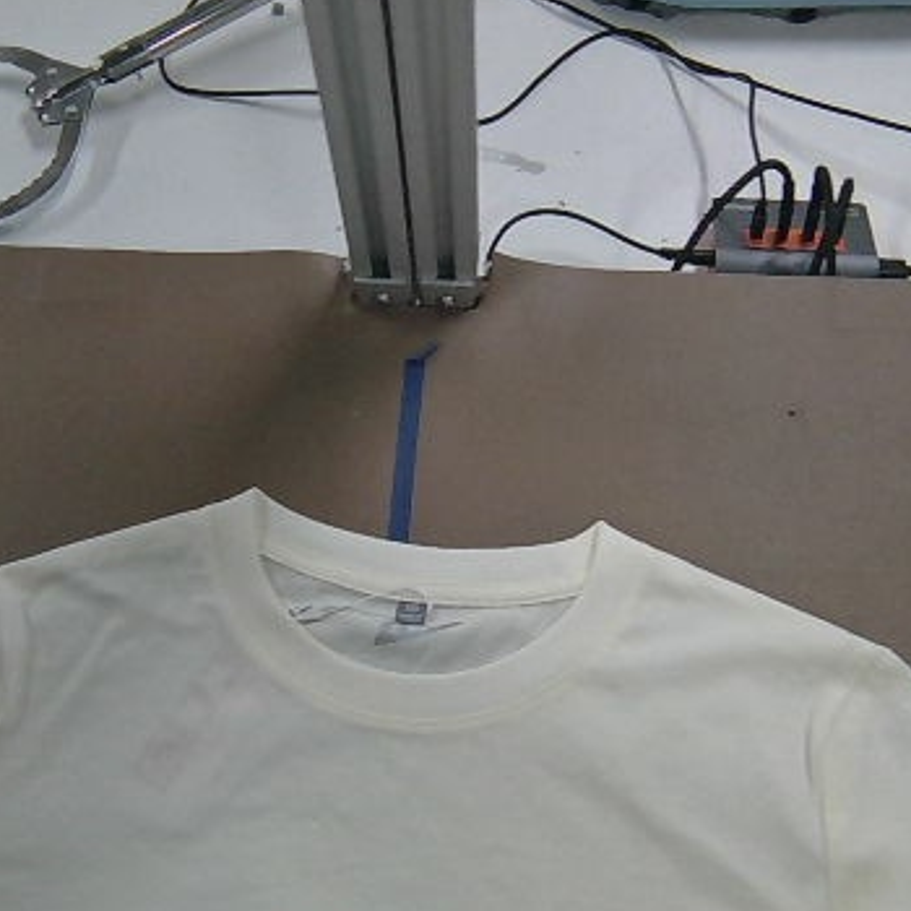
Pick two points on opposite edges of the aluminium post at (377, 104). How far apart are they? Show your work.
Physical span ≈ 6.1 cm
Endpoints: (321, 106), (475, 103)
Apparent span = √((475 - 321)² + (106 - 103)²) = 154 px
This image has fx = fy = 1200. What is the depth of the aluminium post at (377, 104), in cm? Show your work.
Distance = focal length × physical span / apparent span = 1200 × 6.1 / 154 = 47.5 cm
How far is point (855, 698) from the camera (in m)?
0.491
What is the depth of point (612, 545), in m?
0.521
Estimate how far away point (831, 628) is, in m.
0.504
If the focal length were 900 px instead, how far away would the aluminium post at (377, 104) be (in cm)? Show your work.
Distance = focal length × physical span / apparent span = 900 × 6.1 / 154 = 35.6 cm
